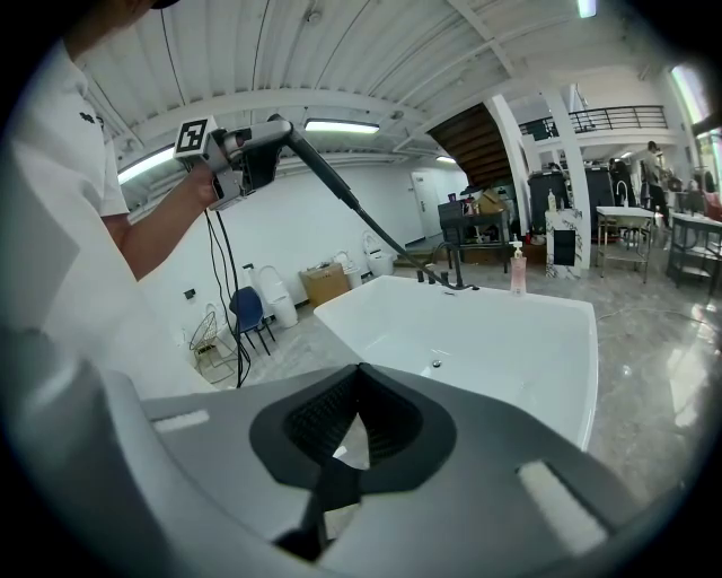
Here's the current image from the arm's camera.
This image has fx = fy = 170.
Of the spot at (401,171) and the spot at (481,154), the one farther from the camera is the spot at (401,171).
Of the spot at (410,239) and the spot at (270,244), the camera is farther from the spot at (410,239).
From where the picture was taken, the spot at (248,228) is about two hundred sixty-one centimetres away.
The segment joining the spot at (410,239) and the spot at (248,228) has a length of three hundred seventy-six centimetres.
